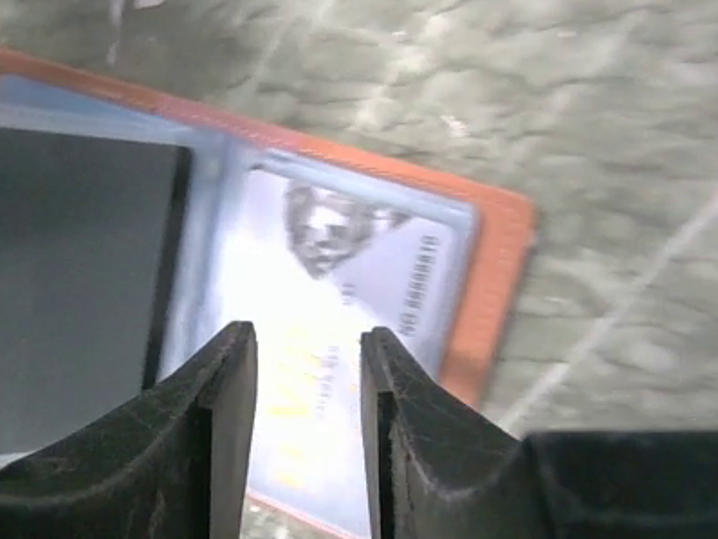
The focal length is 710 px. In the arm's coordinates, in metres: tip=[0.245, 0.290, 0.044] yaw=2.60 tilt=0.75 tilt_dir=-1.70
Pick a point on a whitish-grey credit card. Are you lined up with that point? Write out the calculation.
Whitish-grey credit card: at (318, 264)
Where the gripper would land, going straight down: (358, 303)
Offset right in the image ~ -0.011 m
Offset up in the image ~ 0.009 m
Image right, in the arm's axes = (cos(yaw), sin(yaw)) = (cos(2.60), sin(2.60)) = (-0.857, 0.516)
Image up, in the arm's axes = (-sin(yaw), cos(yaw)) = (-0.516, -0.857)
Move = offset right * image right + offset up * image up = -0.011 * (-0.857, 0.516) + 0.009 * (-0.516, -0.857) = (0.005, -0.013) m
New position = tip + move = (0.245, 0.290) + (0.005, -0.013) = (0.250, 0.277) m
Length of the move = sqrt(0.005**2 + (-0.013)**2) = 0.014 m
Lined up (within 0.02 m)? 0.014 < 0.02, so yes
